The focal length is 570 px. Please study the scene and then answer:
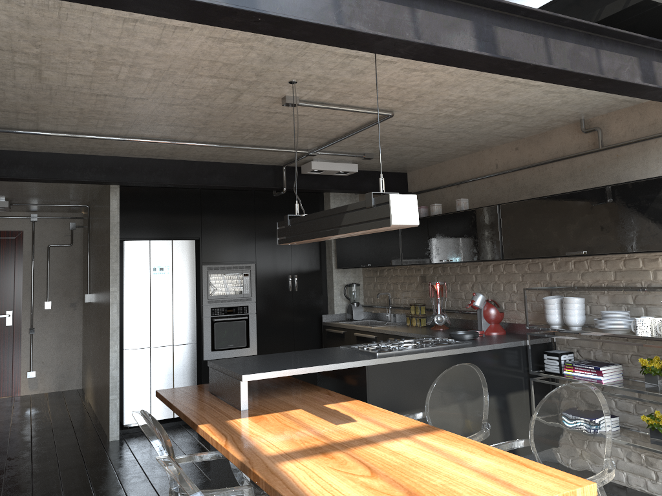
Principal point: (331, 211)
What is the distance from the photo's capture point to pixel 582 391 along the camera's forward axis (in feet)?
8.17

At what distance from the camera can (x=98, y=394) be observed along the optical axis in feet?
20.2

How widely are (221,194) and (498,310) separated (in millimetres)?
3168

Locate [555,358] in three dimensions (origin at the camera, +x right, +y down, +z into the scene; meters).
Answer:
(1.55, 1.02, 3.96)

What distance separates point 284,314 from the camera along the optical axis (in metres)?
6.38

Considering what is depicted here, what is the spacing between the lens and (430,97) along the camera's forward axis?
338cm

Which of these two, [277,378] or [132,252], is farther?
[132,252]

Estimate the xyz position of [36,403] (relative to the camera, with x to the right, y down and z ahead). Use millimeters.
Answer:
(-3650, 2396, 7092)

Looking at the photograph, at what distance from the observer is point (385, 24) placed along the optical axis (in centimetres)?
203

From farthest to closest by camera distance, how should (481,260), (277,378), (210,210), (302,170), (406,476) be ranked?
1. (210,210)
2. (302,170)
3. (481,260)
4. (277,378)
5. (406,476)

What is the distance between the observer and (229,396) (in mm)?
3333

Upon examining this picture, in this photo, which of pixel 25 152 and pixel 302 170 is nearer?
pixel 25 152

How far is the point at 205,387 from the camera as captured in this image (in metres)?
3.84

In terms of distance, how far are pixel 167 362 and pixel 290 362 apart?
267 centimetres

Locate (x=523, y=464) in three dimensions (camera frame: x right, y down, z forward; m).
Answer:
(0.71, 0.94, 2.11)

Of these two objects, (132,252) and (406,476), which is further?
(132,252)

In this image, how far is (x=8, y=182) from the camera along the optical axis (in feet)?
18.4

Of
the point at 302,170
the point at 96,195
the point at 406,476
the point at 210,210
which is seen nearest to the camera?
the point at 406,476

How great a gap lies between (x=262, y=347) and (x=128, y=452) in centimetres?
173

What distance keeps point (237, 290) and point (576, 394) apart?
13.8 ft

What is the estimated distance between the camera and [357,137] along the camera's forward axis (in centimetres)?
433

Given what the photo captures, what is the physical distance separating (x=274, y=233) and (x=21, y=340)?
4.06 m

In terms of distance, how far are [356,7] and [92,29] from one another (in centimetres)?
110
